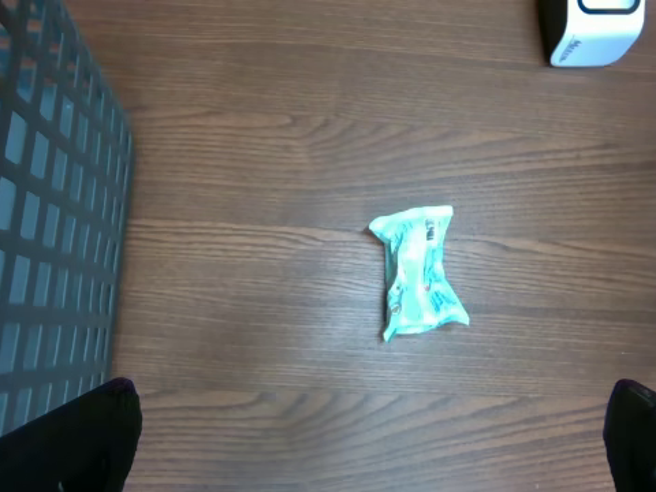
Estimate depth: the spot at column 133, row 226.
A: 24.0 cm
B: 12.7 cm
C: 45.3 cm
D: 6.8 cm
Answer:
C
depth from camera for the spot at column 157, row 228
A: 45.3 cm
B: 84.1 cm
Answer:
A
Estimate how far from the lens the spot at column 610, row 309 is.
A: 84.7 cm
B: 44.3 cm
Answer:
B
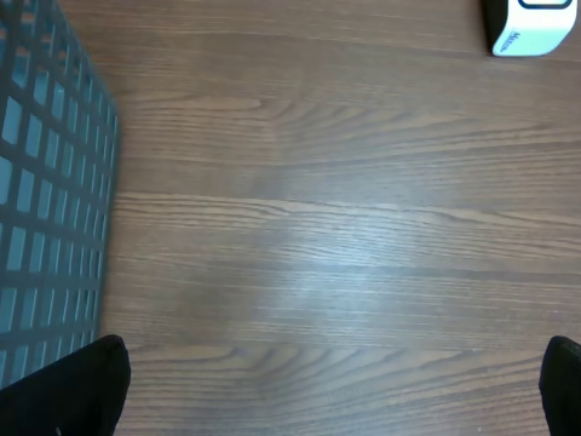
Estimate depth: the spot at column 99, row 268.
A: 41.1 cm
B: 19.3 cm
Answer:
A
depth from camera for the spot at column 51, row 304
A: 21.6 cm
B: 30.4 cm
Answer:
B
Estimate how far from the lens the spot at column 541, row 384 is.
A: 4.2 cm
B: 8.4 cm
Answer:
B
